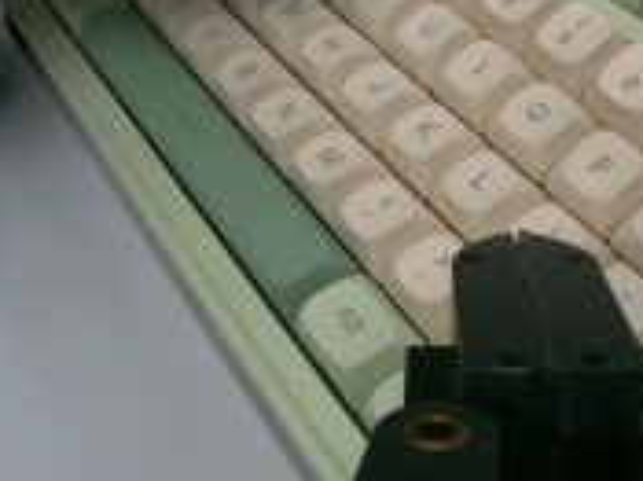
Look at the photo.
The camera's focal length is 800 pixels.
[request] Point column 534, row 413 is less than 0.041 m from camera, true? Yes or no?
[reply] no
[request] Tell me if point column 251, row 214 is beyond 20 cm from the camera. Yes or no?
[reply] no
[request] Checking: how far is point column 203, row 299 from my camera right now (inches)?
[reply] 6.7 in
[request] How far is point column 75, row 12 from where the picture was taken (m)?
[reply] 0.233 m
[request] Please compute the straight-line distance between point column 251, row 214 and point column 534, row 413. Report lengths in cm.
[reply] 10.7 cm
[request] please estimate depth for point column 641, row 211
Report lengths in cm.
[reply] 13.9 cm
